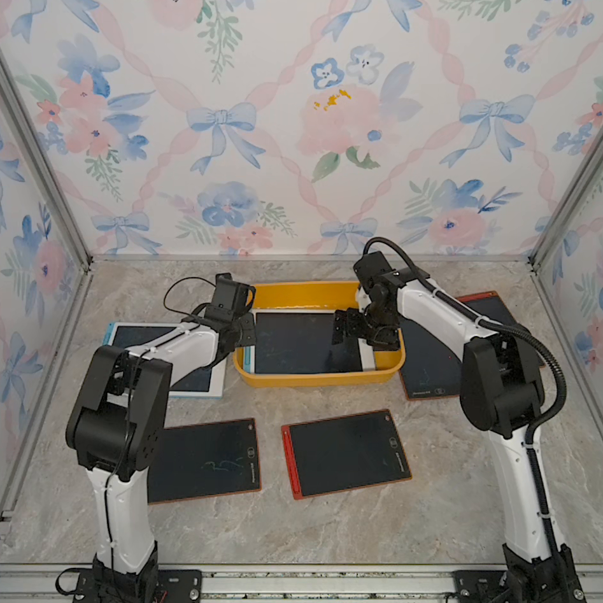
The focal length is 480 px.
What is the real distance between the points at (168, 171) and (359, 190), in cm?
43.8
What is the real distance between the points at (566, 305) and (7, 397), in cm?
127.6
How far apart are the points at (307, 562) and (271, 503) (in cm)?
11.2
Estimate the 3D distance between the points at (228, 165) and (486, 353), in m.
0.702
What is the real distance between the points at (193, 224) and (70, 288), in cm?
36.0
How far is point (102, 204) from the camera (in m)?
1.133
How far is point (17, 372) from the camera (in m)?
0.968
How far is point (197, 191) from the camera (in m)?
1.109
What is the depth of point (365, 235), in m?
1.214
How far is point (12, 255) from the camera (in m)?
0.957
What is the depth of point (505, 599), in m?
0.742
